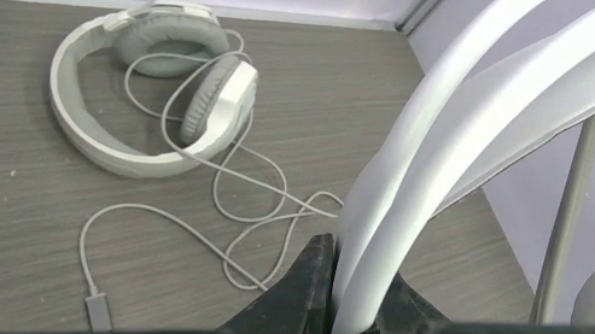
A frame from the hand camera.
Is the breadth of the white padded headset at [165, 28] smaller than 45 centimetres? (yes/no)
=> Yes.
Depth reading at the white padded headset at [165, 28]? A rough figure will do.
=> 54 centimetres from the camera.
